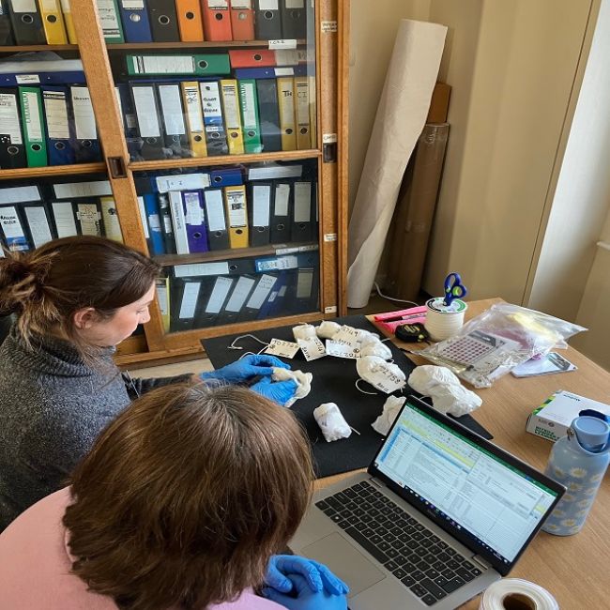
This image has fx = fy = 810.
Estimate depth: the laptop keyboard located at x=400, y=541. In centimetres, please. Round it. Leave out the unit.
117

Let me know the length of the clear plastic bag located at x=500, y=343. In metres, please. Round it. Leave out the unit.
0.32

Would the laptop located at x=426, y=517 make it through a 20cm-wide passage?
No.

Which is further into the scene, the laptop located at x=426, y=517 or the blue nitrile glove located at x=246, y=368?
blue nitrile glove

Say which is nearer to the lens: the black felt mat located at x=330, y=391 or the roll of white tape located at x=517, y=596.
roll of white tape

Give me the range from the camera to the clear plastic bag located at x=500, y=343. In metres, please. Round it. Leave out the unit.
1.61

